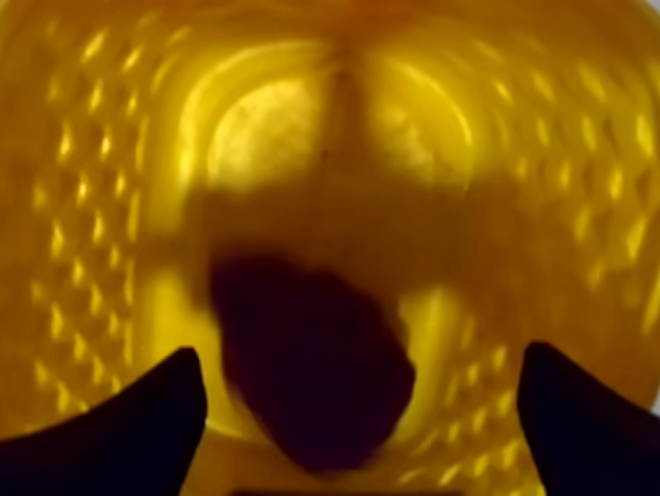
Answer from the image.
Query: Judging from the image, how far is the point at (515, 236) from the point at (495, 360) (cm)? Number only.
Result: 4.8
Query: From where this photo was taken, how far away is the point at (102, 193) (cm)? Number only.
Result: 15.4
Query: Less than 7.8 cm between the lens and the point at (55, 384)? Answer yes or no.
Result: No
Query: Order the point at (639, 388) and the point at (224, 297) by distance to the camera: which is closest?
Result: point at (639, 388)
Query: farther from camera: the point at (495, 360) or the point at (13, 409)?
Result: point at (495, 360)
